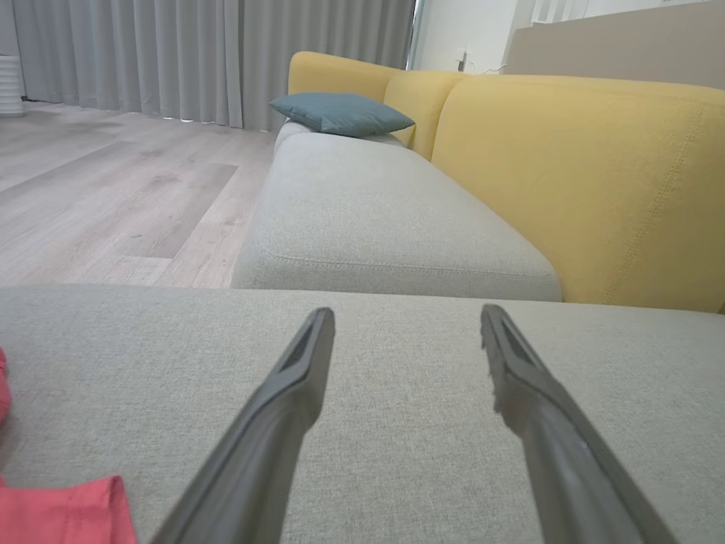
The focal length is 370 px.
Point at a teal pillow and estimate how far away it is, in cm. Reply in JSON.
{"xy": [332, 114], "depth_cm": 149.0}
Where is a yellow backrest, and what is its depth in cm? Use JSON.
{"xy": [636, 172], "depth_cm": 59.3}
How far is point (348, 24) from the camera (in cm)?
306.7
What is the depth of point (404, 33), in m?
3.183
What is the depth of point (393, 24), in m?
3.135
